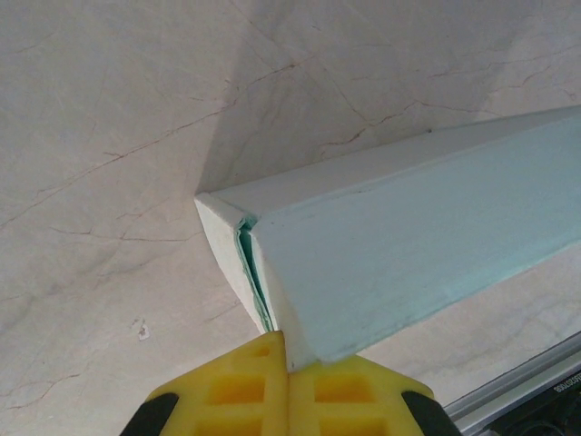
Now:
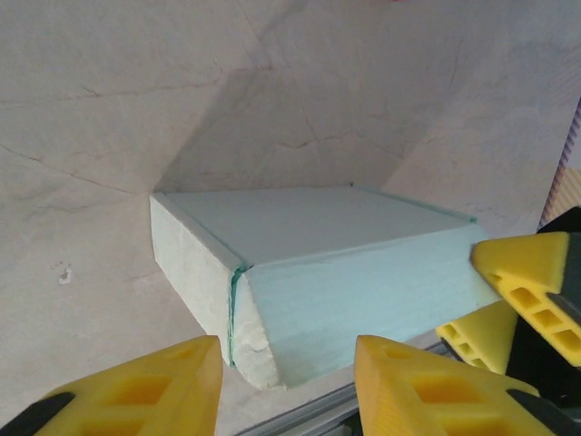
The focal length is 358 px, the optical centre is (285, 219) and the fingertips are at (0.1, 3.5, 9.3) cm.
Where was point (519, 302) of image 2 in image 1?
out of view
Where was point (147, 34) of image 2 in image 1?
[150, 79]
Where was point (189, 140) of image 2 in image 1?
[223, 171]
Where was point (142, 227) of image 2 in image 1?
[202, 271]
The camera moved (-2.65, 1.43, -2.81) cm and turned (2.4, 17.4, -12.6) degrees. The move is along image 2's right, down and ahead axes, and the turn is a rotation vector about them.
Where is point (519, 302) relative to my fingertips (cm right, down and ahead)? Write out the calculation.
Match in image 1: out of view, so can't triangulate
Depth by eye ~ 16.4 cm
Right of the camera ~ 10.9 cm
Down from the camera ~ 3.9 cm
Offset = (right, down, depth) - fingertips = (10.9, 3.9, 16.4) - (0.1, 3.5, 9.3) = (10.8, 0.4, 7.1) cm
Would the fingertips close on that exact spot? no
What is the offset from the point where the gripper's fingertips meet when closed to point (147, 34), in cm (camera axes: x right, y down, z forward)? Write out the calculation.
Match in image 1: (150, 79)
Lens distortion: small
Without the rotation = (150, 79) rotated by (-2.4, -17.4, 12.6) degrees = (51, 32)
Shift in x = 51 - 147 = -96 px
Pixels from centre = 51 - 285 = -234 px
Depth = (focal length * move right - pixels from centre * move ahead) / shift = (358 * (-2.65) - (-234) * (-2.81)) / (-96) = (-948.7 - 657.54) / (-96) = -1606.24 / (-96) = 16.7 cm
Right of the camera ~ -6.6 cm
Down from the camera ~ -8.7 cm
Offset = (right, down, depth) - fingertips = (-6.6, -8.7, 16.7) - (0.1, 3.5, 9.3) = (-6.7, -12.2, 7.4) cm
Would the fingertips close on that exact spot? no
